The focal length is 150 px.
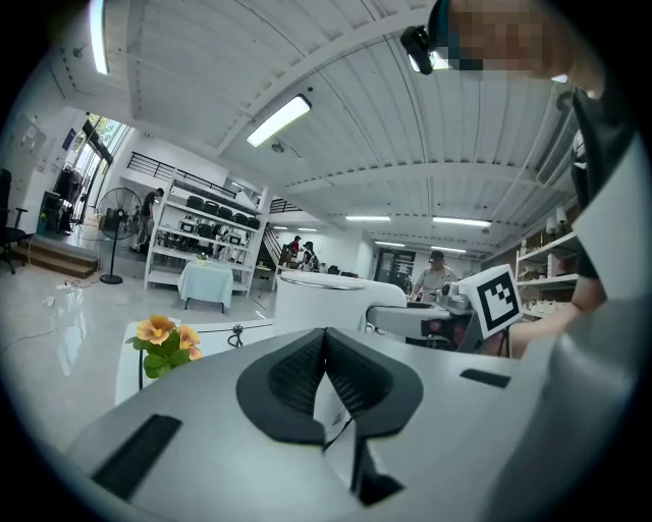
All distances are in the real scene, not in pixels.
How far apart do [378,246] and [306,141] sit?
3.91 metres

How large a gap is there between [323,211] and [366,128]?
322.9 cm

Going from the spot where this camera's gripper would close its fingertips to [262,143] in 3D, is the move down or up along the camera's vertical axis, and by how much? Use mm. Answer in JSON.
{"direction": "up", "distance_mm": 2022}

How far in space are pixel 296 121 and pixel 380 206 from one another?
2.76 metres

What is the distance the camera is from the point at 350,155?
7.205 ft

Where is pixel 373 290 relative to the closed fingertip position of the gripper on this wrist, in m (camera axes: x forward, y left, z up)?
(0.080, -0.055, 0.010)

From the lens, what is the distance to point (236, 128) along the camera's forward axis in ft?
5.49

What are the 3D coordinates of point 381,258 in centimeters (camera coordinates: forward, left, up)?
(488.6, -189.4, -6.5)

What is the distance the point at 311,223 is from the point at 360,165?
287.2cm

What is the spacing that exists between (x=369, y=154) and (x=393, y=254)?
3460 millimetres

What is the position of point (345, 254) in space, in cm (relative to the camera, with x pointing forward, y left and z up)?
(478.4, -68.3, 6.7)

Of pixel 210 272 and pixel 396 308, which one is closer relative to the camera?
pixel 396 308

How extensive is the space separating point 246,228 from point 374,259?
13.154 ft

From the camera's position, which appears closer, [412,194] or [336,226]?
[412,194]

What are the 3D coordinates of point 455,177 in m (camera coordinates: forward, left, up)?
(1.643, -1.874, 1.120)

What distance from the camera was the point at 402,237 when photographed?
4.55 m

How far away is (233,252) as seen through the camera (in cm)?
535.5

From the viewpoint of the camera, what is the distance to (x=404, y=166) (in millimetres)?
2022

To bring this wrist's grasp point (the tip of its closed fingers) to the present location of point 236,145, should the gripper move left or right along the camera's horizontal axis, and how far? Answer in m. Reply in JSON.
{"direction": "left", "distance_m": 1.644}

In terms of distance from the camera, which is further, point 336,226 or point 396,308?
point 336,226

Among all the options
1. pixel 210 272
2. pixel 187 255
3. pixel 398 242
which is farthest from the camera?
pixel 398 242

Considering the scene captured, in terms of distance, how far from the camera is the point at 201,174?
5.34 meters

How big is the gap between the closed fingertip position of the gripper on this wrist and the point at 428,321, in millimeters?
116

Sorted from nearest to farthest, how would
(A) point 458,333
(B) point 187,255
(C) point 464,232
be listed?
(A) point 458,333 → (B) point 187,255 → (C) point 464,232

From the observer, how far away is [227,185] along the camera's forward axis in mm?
6728

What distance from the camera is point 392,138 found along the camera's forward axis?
64.06 inches

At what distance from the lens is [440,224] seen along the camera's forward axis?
3408mm
